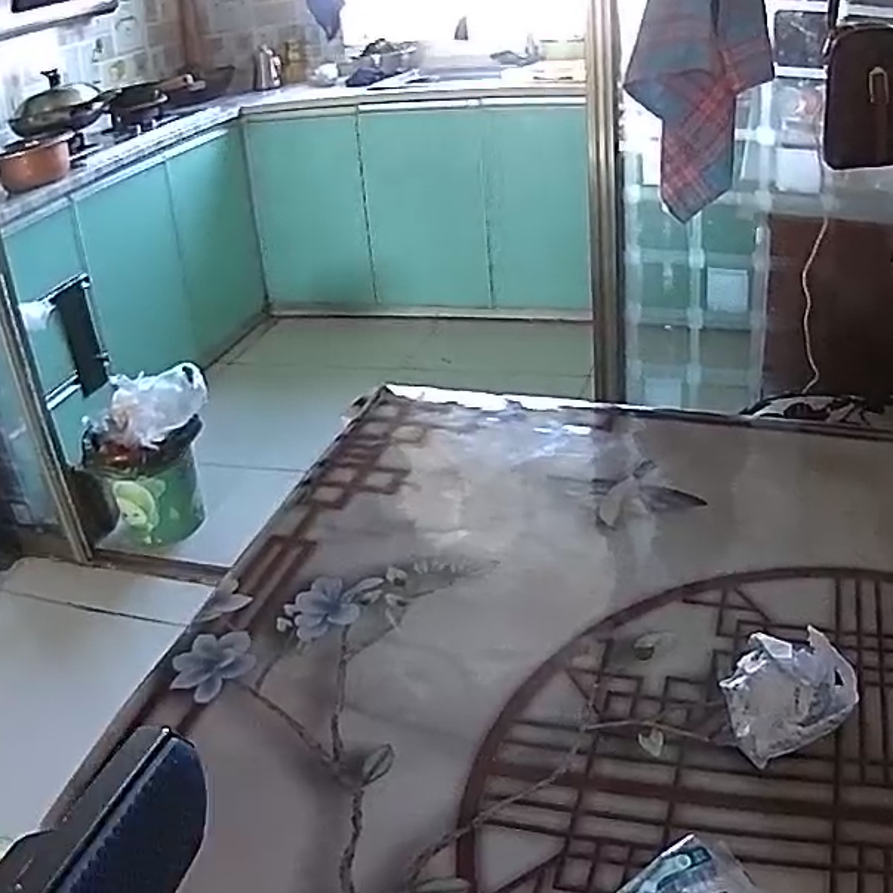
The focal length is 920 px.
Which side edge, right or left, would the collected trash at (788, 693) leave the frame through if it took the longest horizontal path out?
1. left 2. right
1
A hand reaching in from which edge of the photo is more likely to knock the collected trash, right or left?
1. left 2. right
2
